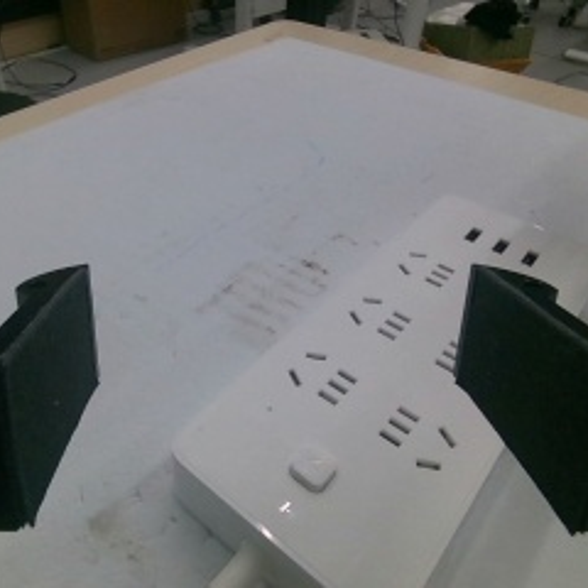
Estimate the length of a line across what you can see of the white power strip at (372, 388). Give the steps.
Real size ≈ 8.3 cm
Edge pixels: (286, 339), (494, 458)
Size in pixels = √((494 − 286)² + (458 − 339)²) = 240 px
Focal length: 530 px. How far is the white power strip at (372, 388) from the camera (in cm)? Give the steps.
Depth = focal length × real size ÷ size in pixels = 530 × 8.3 ÷ 240 = 18.3 cm
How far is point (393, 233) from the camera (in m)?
0.316
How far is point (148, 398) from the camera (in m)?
0.228
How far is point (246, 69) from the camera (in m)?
0.515
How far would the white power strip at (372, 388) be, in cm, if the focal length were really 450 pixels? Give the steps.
Depth = focal length × real size ÷ size in pixels = 450 × 8.3 ÷ 240 = 15.6 cm
